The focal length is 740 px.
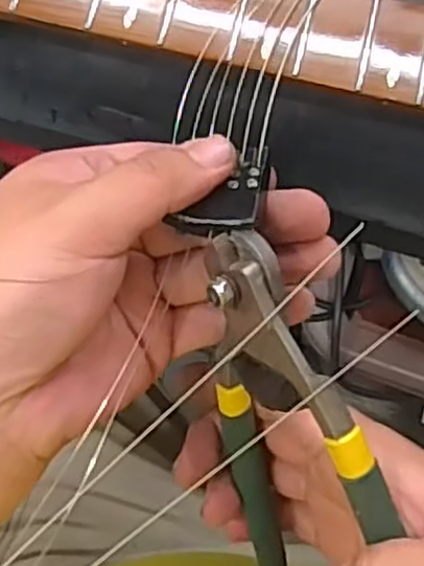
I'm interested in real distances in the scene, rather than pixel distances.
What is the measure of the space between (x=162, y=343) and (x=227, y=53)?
12.2 cm

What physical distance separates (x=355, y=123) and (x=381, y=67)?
0.05 metres

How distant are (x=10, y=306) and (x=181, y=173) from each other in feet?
0.23

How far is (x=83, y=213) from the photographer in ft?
0.78

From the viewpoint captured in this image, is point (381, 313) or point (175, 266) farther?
point (381, 313)

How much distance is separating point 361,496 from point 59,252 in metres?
0.13

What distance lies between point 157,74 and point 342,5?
0.303 feet

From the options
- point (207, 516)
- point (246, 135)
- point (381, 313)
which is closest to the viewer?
point (246, 135)

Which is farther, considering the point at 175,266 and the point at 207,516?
the point at 207,516

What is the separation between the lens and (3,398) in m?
0.24

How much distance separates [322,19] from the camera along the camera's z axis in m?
0.32

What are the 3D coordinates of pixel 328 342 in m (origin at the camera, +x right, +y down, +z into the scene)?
(0.106, 0.053, 0.683)

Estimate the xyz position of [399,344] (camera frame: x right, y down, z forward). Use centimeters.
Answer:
(17.4, 5.6, 69.3)

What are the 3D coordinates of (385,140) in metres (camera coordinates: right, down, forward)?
(0.084, -0.069, 0.352)

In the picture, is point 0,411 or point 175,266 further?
point 175,266

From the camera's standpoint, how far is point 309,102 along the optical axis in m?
0.36

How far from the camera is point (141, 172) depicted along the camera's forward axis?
248 millimetres

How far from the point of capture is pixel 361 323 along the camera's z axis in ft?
2.25

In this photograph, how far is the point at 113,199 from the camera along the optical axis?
0.795ft

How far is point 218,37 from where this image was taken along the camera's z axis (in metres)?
0.31

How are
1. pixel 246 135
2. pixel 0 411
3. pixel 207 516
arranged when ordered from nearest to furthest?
1. pixel 0 411
2. pixel 246 135
3. pixel 207 516

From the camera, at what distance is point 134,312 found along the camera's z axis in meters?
0.29

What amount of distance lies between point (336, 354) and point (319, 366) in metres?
0.03
